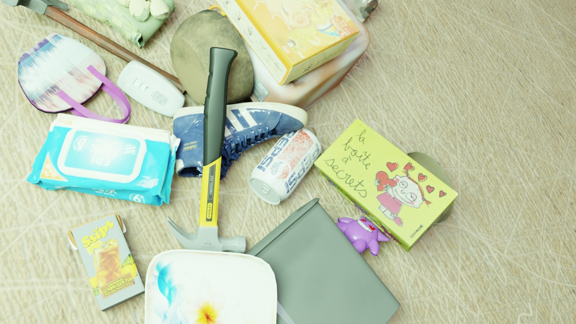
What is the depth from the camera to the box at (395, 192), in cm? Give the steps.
Edge pixels: (336, 139), (434, 224)
Real size across the line of sight: about 22.9 cm
Apparent size = sqrt((434 - 336)^2 + (224 - 139)^2) = 130 px
Focal length: about 410 px
Distance = focal length * real size / apparent size = 410 * 22.9 / 130 = 72.2 cm
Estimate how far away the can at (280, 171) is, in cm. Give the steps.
Edge pixels: (313, 133), (259, 197)
Real size across the line of sight: about 15.0 cm
Apparent size = sqrt((313 - 259)^2 + (197 - 133)^2) = 84 px
Distance = focal length * real size / apparent size = 410 * 15.0 / 84 = 73.2 cm
